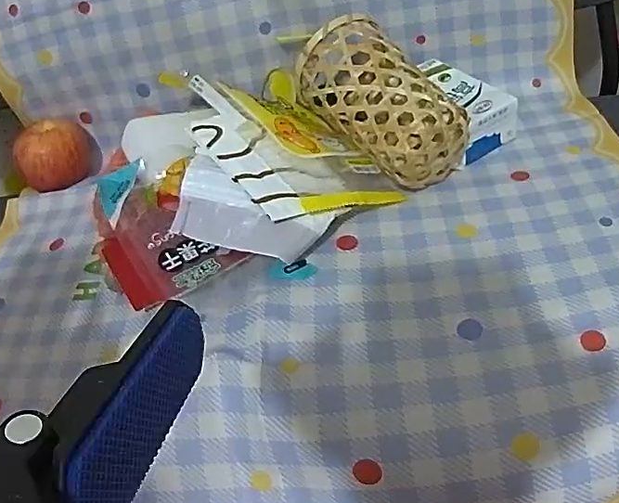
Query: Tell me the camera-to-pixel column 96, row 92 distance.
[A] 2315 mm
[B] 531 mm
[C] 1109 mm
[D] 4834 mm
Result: [B]
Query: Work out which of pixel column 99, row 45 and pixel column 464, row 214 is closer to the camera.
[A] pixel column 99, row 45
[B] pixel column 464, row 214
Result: [B]
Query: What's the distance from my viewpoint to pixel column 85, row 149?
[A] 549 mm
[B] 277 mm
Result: [A]
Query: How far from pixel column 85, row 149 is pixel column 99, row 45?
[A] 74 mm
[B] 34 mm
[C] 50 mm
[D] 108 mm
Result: [D]
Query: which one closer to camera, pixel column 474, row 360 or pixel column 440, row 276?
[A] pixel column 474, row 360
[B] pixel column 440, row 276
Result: [A]
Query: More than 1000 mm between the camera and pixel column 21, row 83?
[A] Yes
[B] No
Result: [B]
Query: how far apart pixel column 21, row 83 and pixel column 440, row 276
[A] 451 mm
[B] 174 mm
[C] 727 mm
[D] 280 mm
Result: [A]
